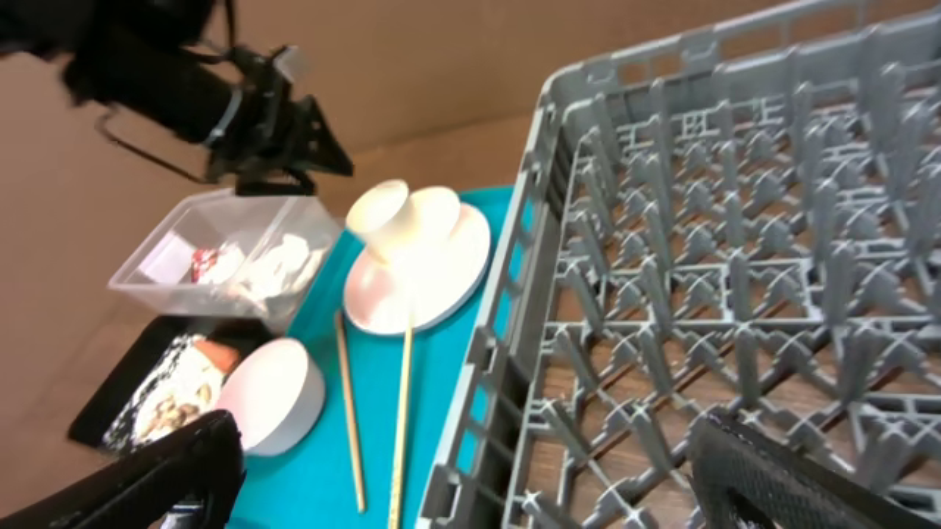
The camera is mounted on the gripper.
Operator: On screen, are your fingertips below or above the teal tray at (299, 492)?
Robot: The fingertips appear above the teal tray at (299, 492) in the shot.
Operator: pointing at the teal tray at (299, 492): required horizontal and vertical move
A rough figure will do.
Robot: Needs 0.15 metres left and 0.30 metres down to point at the teal tray.
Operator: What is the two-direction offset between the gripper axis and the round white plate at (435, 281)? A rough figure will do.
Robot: The alignment correction needed for the round white plate at (435, 281) in the tool frame is 0.03 metres left and 0.15 metres down.
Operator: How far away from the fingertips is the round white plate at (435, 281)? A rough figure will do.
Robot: It's 0.39 metres.
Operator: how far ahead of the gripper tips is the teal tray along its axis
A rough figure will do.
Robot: I'd say 0.23 metres.
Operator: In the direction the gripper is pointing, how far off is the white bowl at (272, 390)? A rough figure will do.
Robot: About 0.30 metres along the axis.
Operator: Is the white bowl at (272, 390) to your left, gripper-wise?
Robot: Yes.
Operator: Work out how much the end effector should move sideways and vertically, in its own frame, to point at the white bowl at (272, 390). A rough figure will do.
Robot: Aligning the claw with the white bowl at (272, 390) in the tool frame takes 0.19 metres left and 0.23 metres down.
